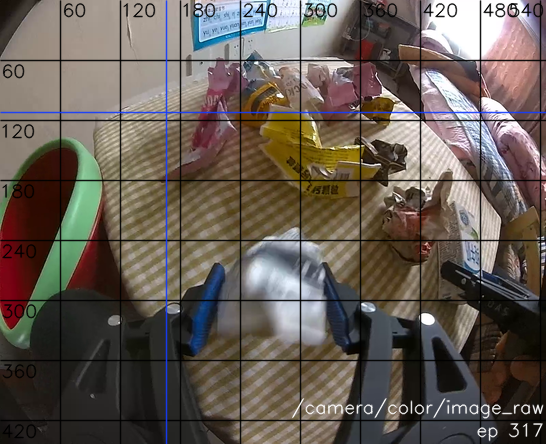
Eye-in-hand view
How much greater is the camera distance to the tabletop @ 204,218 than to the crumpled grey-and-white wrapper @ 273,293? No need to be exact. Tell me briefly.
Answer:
About 3 in further away.
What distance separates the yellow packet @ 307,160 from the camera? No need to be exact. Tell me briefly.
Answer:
About 6 in.
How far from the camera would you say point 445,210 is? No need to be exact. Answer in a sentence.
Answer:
It's about 5 in away.
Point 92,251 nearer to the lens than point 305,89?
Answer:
yes
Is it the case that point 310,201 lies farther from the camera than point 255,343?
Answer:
yes
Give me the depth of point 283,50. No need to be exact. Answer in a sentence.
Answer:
Point 283,50 sits about 33 in away.
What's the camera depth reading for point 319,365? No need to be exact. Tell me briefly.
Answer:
Roughly 5 in from the viewpoint.
